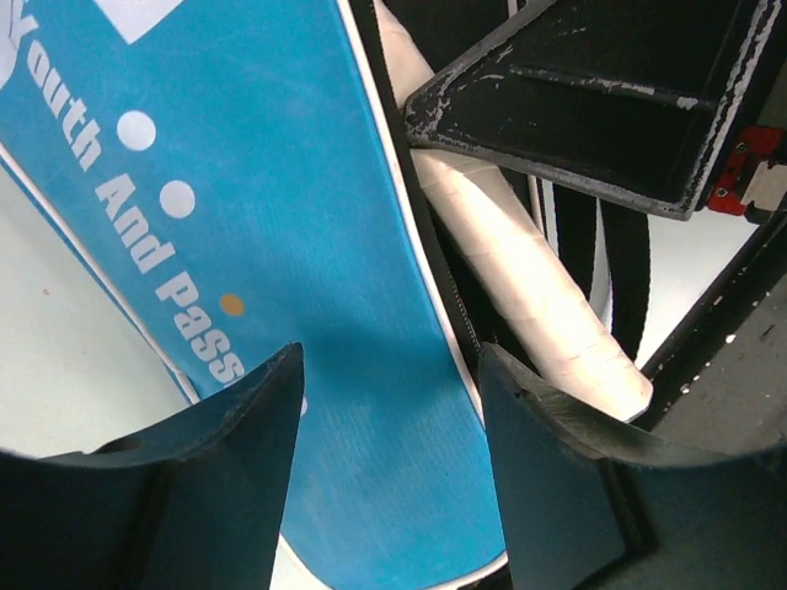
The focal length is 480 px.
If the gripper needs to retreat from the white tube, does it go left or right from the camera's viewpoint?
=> Left
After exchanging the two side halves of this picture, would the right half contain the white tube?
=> No
